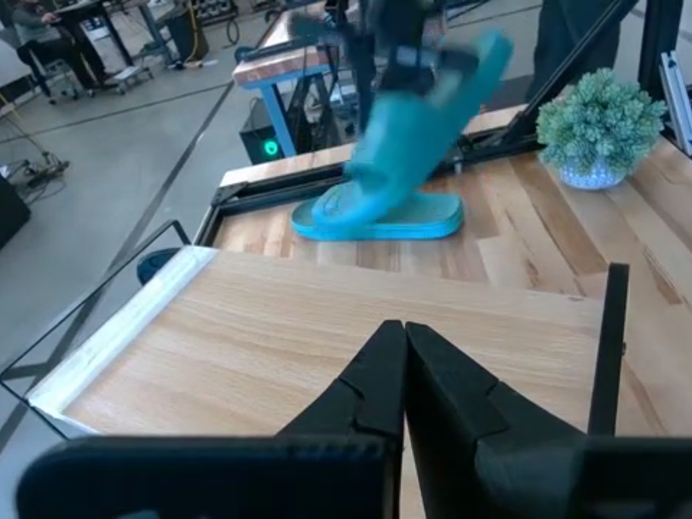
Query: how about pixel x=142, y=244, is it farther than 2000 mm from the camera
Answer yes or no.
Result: Yes.
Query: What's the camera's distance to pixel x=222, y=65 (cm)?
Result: 559 cm.
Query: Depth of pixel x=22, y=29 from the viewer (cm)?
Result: 507 cm.
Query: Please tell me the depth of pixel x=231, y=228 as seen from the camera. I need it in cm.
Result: 80 cm.
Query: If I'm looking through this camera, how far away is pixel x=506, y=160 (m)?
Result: 0.74 m.
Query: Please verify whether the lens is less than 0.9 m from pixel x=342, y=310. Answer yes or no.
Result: Yes.
